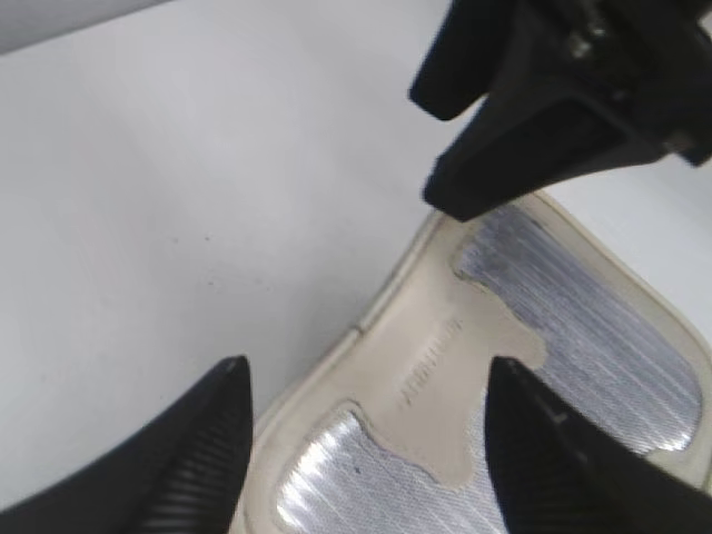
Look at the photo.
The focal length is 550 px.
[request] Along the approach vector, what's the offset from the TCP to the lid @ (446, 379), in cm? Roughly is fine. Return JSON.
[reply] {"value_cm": 7}
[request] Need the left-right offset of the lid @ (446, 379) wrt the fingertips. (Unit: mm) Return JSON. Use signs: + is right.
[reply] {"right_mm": 30}
